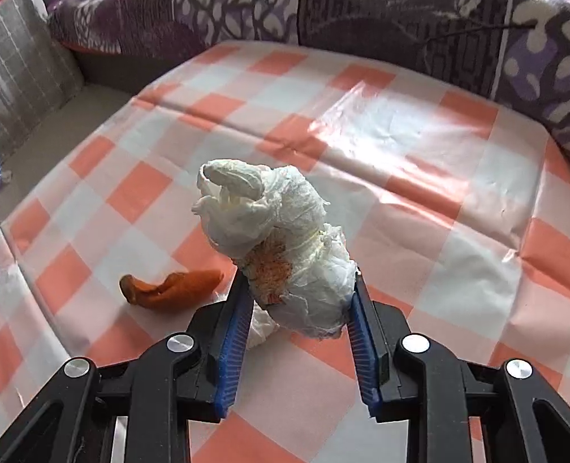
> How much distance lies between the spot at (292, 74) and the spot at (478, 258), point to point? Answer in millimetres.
Somewhere around 276 millimetres.
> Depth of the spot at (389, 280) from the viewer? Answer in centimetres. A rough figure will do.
Around 21 centimetres.
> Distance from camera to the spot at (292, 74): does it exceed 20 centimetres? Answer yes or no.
Yes.
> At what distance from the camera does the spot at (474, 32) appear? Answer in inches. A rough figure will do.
That's 11 inches.
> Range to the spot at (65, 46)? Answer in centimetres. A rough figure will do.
99 centimetres or so.
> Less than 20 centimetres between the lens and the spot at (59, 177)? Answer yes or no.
No.
